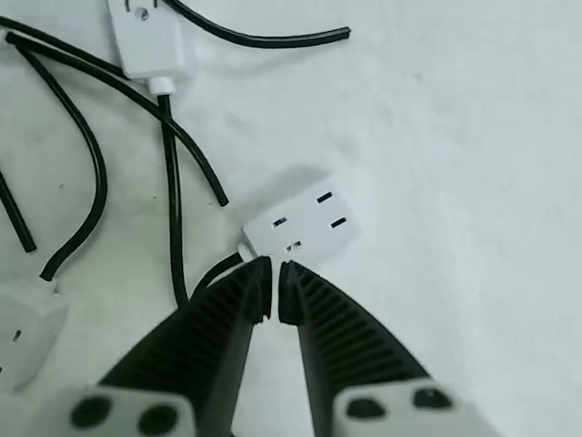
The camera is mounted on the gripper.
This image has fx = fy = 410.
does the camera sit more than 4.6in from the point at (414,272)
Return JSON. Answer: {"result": true}
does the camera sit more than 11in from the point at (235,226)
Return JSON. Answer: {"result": false}
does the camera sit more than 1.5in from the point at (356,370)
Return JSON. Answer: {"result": true}
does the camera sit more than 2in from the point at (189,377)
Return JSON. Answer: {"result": true}
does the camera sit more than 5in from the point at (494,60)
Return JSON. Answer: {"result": true}
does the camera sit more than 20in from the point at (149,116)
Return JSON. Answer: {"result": false}
